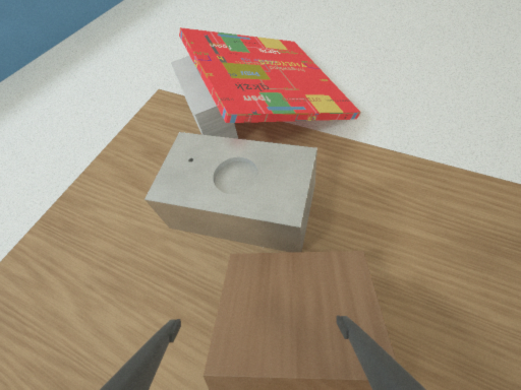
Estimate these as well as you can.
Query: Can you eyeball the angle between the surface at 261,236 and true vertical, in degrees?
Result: 0°
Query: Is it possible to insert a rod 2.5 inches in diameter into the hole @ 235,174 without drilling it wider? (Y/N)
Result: N
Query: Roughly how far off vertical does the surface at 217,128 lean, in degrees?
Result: 0°
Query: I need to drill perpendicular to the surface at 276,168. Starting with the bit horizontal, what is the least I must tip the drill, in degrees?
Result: 90°
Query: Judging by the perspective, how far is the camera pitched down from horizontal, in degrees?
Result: 57°
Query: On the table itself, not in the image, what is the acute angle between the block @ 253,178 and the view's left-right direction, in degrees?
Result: 15°
